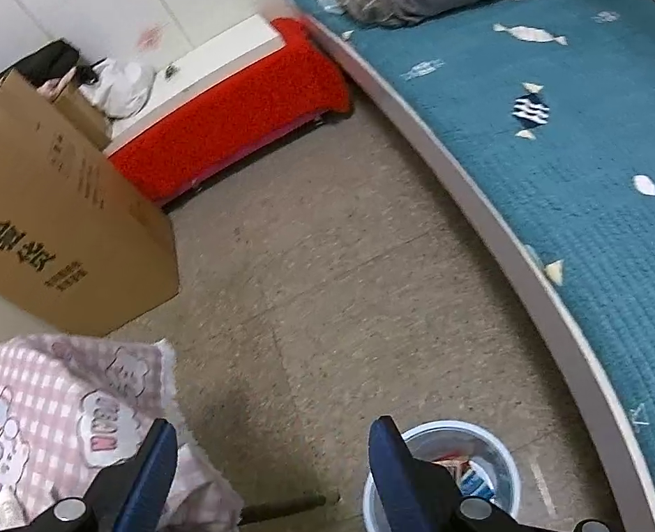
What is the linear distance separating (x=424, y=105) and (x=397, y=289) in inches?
18.57

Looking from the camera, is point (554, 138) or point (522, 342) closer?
point (554, 138)

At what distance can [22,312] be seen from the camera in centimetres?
112.4

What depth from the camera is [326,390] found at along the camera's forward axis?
0.995 metres

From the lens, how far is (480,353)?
0.917 meters

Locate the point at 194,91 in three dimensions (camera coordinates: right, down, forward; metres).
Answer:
(-0.399, -0.562, 1.240)

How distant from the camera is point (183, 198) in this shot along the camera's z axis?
1.559 meters

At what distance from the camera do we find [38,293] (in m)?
1.097

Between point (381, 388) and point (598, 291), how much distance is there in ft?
1.915

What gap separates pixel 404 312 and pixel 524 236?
1.624 ft

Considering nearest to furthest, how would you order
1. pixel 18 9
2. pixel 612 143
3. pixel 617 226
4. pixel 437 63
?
pixel 617 226 → pixel 612 143 → pixel 437 63 → pixel 18 9

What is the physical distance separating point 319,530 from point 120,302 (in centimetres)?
91.5

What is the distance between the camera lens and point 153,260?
122.9 cm

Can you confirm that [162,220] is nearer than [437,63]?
No

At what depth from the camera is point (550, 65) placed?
728 mm

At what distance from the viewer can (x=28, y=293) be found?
42.64 inches

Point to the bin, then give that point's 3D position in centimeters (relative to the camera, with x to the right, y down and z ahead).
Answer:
(508,481), at (28.7, 31.6, 55.8)

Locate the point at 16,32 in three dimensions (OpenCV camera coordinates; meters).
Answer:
(-1.044, -0.882, 1.059)
